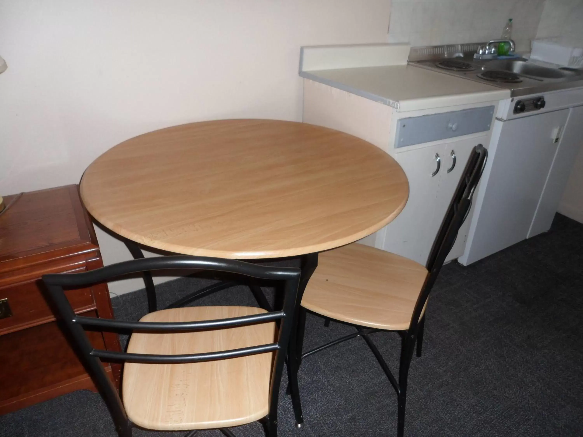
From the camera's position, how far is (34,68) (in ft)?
4.69

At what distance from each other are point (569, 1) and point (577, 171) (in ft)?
3.56

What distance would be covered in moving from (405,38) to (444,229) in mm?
1273

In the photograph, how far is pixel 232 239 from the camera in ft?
3.26

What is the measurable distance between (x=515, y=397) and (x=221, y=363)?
116cm

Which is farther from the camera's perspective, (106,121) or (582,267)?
(582,267)

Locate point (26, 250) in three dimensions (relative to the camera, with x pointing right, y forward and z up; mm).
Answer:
(-762, 1188, -93)

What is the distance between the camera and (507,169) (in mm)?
2035

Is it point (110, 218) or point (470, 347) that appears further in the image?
point (470, 347)

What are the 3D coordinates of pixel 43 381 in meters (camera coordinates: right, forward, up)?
(-0.83, 1.38, -0.55)

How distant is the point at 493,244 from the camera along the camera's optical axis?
90.4 inches

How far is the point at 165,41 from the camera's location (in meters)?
1.62

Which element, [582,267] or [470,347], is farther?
[582,267]

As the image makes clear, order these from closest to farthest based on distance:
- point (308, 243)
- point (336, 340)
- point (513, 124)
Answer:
point (308, 243) → point (336, 340) → point (513, 124)

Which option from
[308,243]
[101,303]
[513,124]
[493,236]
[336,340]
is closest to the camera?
[308,243]

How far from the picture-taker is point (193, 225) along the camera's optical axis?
3.45 feet

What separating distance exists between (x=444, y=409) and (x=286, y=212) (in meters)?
0.97

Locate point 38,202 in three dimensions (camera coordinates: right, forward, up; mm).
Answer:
(-875, 1431, 55)

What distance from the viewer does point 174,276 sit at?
2094 millimetres

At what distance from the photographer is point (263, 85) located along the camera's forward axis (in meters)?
1.93

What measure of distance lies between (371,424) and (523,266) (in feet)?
4.51

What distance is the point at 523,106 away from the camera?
1.88 metres

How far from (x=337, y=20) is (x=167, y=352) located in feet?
5.52
